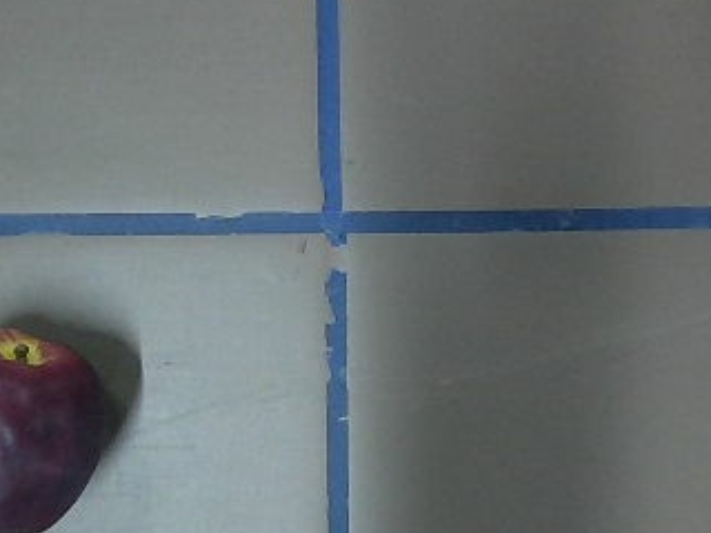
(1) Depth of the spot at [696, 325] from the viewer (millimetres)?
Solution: Roughly 469 mm from the viewpoint.
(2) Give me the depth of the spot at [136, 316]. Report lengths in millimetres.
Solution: Its depth is about 474 mm.
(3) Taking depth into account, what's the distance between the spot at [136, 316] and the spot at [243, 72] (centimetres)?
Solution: approx 12.2 cm
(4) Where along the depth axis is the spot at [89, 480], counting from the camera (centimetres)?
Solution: 48.3 cm.
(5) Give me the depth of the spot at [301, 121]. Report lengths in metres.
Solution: 0.462 m.
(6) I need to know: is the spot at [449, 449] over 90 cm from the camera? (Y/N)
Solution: N
